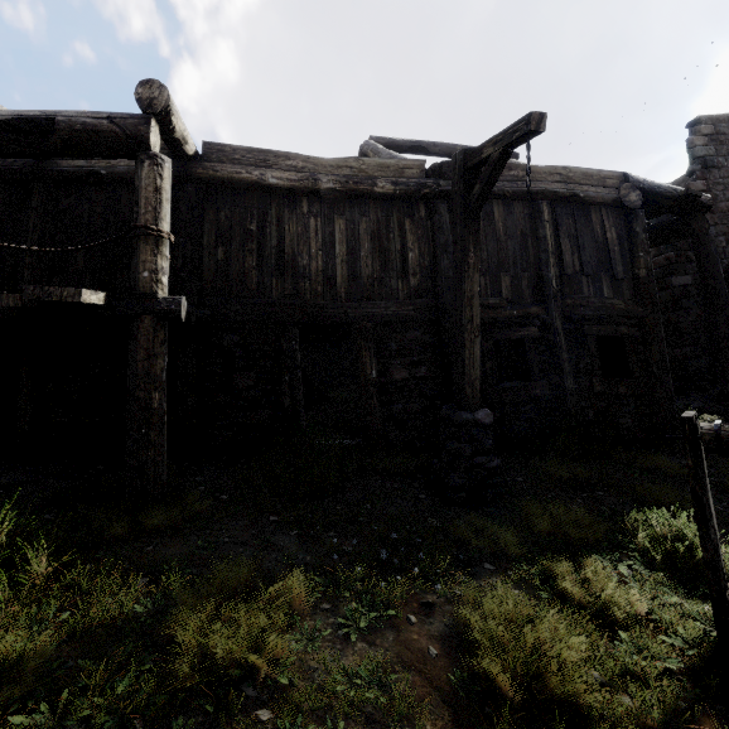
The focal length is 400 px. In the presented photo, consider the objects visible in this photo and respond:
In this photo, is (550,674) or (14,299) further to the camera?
(14,299)

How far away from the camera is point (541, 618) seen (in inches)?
129

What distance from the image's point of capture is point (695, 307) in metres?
14.3

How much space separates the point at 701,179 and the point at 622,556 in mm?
16140

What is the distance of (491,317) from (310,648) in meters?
6.80

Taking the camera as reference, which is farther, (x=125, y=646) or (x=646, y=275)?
(x=646, y=275)

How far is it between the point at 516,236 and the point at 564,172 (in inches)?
77.5

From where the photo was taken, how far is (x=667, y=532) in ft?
15.4

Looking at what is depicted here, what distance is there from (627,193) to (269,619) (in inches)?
414

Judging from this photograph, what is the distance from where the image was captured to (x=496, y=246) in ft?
27.5

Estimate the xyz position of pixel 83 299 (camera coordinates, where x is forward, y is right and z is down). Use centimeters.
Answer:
(389, -280, -66)

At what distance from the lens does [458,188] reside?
5484mm

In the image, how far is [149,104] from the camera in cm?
474

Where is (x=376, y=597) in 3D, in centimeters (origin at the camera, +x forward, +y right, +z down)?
(349, 9, 194)

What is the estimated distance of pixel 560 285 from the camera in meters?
8.72

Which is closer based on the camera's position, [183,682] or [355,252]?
[183,682]

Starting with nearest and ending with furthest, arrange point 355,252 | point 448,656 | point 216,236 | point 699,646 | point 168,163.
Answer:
point 448,656 → point 699,646 → point 168,163 → point 216,236 → point 355,252

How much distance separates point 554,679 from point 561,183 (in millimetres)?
9091

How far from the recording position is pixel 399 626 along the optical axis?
3.28 metres

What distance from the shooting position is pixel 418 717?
255 cm

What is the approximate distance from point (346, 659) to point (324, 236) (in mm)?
6532

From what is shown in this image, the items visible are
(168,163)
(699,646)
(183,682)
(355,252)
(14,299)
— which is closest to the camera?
(183,682)

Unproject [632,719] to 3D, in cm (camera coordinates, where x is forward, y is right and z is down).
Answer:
(271, 168, 222)
